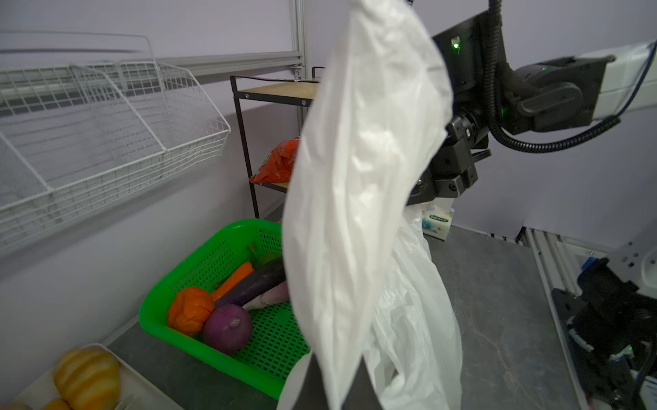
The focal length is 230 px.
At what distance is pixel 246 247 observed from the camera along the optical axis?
53.1 centimetres

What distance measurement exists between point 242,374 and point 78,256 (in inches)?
13.20

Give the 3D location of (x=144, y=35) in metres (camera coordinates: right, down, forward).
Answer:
(-0.300, -0.248, 0.366)

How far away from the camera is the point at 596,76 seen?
0.205m

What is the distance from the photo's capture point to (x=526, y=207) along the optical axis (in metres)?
0.649

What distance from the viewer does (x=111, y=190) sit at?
0.893 ft

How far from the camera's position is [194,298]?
377 millimetres

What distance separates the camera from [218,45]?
0.493m

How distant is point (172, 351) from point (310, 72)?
2.455 feet

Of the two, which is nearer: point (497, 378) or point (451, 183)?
point (451, 183)

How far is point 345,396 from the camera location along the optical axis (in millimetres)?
62

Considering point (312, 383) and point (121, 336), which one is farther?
point (121, 336)

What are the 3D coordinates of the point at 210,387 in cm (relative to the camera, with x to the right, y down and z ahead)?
(-18.6, 26.5, 35.1)

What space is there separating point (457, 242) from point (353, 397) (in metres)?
0.649

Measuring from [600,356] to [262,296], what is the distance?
58.7 cm

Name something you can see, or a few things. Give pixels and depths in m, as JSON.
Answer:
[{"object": "purple onion", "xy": [228, 328], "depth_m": 0.361}, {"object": "orange carrot", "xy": [233, 280], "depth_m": 0.465}]

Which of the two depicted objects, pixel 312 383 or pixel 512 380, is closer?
pixel 312 383

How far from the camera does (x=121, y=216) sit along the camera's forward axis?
413 millimetres
